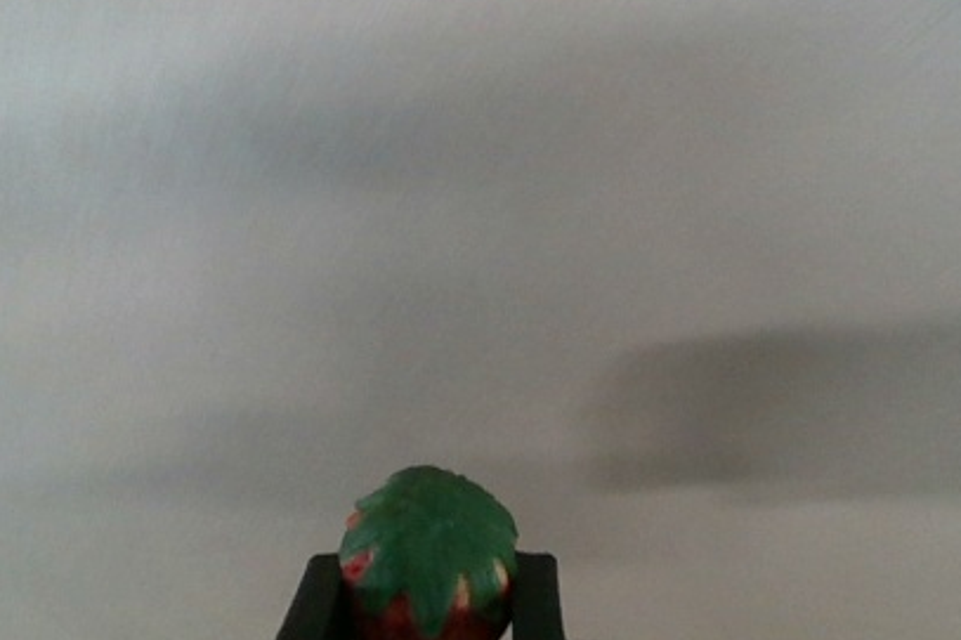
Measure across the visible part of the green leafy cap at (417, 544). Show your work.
Actual span: about 2.6 cm
Edges: (360, 518), (502, 583)
Span in pixels = sqrt((502 - 360)^2 + (583 - 518)^2) = 156 px
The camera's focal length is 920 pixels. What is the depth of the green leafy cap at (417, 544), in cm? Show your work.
Distance from the camera = focal length * actual span / span in pixels = 920 * 2.6 / 156 = 15.3 cm
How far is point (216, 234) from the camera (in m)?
0.216
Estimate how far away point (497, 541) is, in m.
0.152
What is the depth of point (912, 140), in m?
0.171
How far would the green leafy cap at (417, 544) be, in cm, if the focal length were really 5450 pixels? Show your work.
Distance from the camera = focal length * actual span / span in pixels = 5450 * 2.6 / 156 = 90.8 cm
